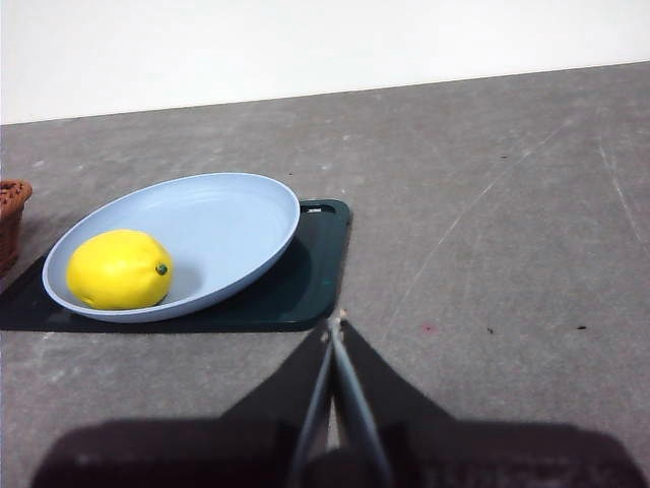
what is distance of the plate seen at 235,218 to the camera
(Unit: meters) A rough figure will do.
0.41 meters
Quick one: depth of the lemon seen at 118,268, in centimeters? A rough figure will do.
29 centimeters
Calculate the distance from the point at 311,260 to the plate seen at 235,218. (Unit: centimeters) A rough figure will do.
10 centimeters
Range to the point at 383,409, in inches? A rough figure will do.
3 inches
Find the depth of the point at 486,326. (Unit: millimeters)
286 millimeters
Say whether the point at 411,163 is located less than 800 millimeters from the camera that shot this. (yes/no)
Yes
